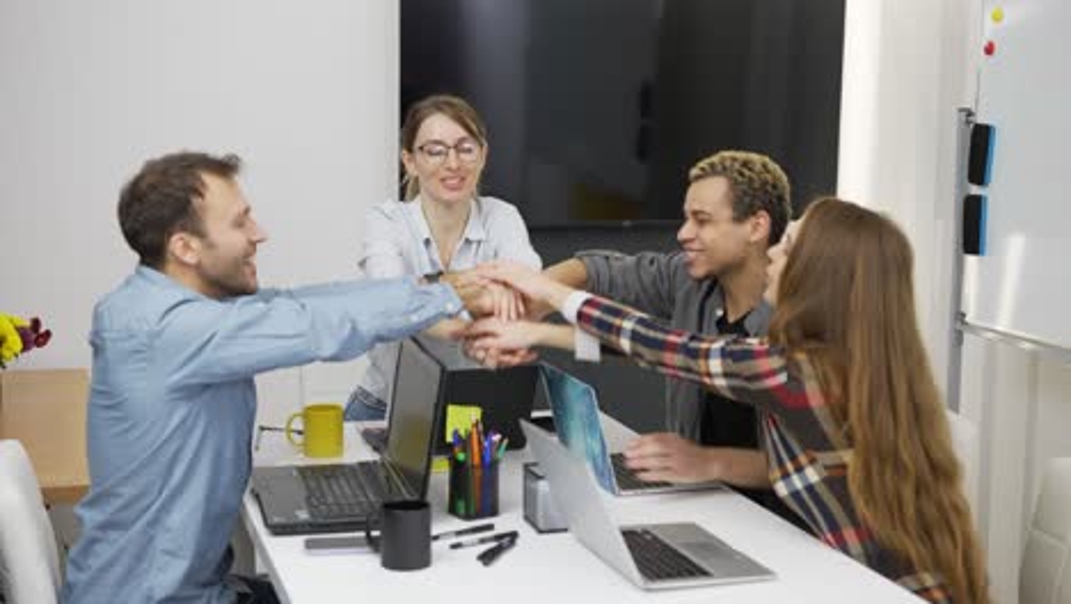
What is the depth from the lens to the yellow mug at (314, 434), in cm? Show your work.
Edge pixels: (284, 431), (344, 431)
Actual size across the line of sight ≈ 11.6 cm
Apparent size = 344 - 284 = 60 px
Focal length ≈ 1280 px
Distance = focal length · actual size / apparent size = 1280 · 11.6 / 60 = 247.5 cm
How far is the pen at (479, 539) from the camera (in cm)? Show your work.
Edge pixels: (449, 548), (517, 532)
Actual size across the line of sight ≈ 10.8 cm
Apparent size = √((517 - 449)² + (548 - 532)²) = 70 px
Distance = focal length · actual size / apparent size = 1280 · 10.8 / 70 = 197.5 cm
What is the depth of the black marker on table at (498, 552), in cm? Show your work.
Edge pixels: (480, 563), (516, 536)
Actual size across the line of sight ≈ 6.8 cm
Apparent size = √((516 - 480)² + (563 - 536)²) = 45 px
Distance = focal length · actual size / apparent size = 1280 · 6.8 / 45 = 193.4 cm
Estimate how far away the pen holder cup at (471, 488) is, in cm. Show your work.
Edge pixels: (466, 460), (466, 520)
Actual size across the line of sight ≈ 9.7 cm
Apparent size = 520 - 460 = 60 px
Distance = focal length · actual size / apparent size = 1280 · 9.7 / 60 = 206.9 cm
